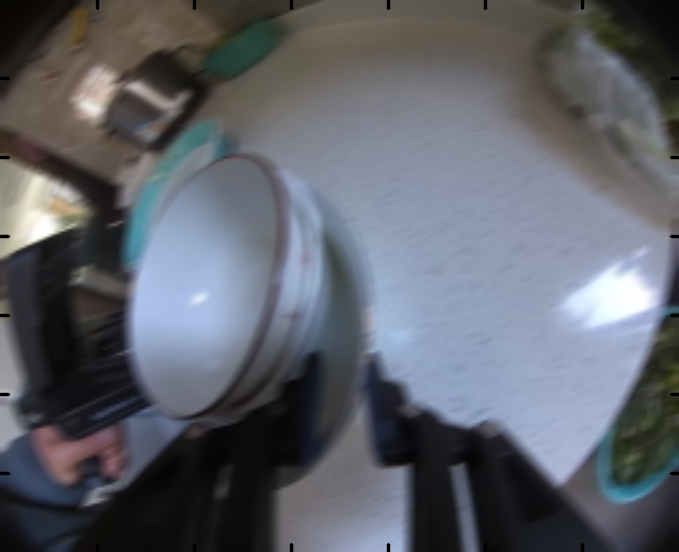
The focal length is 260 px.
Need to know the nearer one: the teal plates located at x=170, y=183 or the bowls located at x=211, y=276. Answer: The bowls.
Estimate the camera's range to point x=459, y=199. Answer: 5.3 inches.
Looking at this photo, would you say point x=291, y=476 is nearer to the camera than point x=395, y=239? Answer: Yes.
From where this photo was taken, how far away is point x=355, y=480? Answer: 4.8 inches.
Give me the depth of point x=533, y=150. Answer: 4.6 inches.
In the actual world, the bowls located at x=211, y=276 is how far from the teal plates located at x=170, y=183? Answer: 10.9 inches.
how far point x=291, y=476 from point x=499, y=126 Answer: 9.3 inches.
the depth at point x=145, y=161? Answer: 18.8 inches.
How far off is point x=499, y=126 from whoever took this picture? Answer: 5.1 inches.
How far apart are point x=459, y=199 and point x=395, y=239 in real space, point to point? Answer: 1.8 inches.
